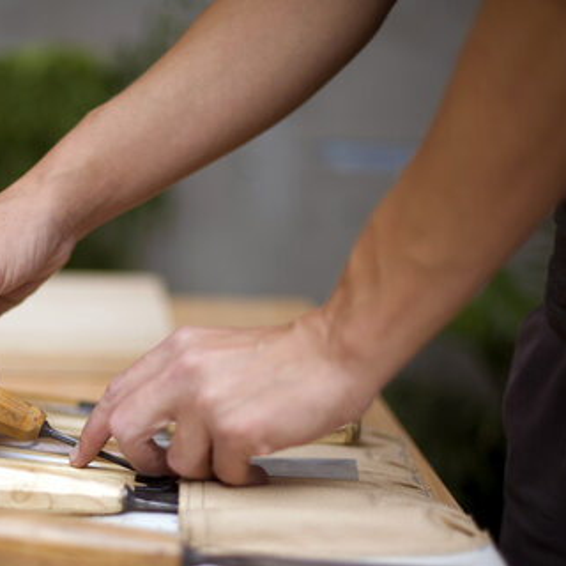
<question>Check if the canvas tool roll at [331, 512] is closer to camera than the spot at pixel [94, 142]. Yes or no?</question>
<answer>Yes.</answer>
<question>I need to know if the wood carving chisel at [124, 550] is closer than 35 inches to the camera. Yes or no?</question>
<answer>Yes.</answer>
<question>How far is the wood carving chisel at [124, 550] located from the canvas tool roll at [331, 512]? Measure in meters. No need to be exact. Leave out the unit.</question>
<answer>0.11</answer>
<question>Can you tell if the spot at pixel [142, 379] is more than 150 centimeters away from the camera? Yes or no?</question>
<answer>No.</answer>
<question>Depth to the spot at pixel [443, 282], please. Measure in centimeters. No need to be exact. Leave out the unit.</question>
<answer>63</answer>
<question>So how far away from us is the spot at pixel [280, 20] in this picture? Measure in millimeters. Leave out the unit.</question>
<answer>794</answer>
